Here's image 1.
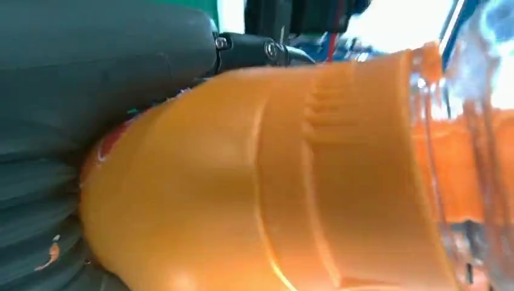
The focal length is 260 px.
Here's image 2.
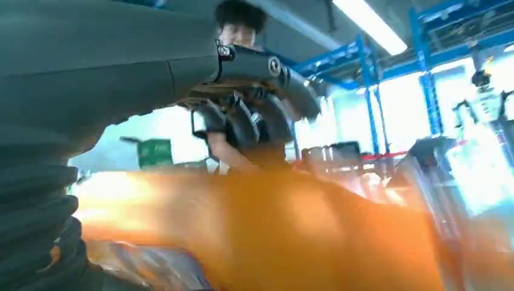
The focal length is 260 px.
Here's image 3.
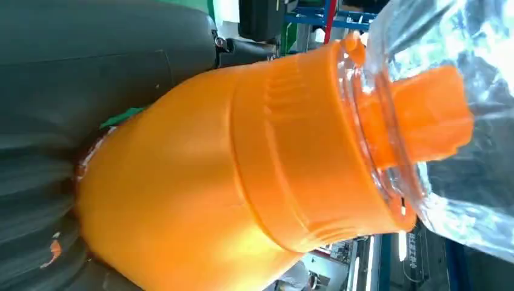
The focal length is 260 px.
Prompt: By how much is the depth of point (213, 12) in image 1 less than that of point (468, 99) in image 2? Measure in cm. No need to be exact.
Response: 207 cm

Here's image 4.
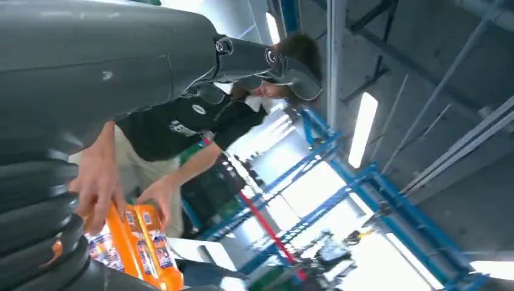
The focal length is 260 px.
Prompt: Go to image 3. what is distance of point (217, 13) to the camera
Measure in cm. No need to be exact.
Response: 67 cm

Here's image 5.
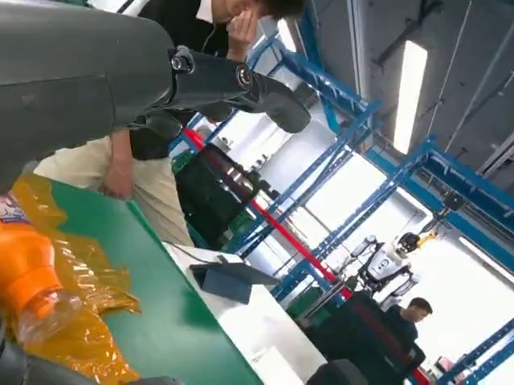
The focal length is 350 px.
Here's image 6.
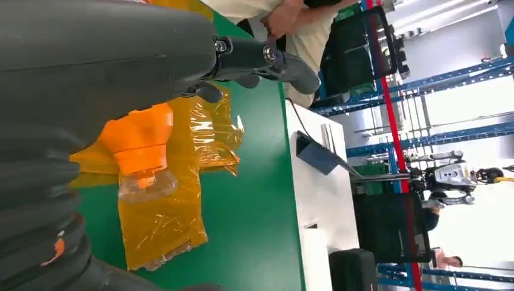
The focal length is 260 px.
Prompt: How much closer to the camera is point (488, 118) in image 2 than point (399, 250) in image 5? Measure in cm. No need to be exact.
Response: 64 cm

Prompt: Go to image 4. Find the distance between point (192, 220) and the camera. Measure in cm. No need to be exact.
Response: 190 cm

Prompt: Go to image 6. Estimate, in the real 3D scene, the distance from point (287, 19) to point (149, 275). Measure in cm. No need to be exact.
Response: 82 cm

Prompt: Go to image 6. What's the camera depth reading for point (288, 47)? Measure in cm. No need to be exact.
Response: 106 cm

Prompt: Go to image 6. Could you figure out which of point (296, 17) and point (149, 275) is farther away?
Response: point (296, 17)

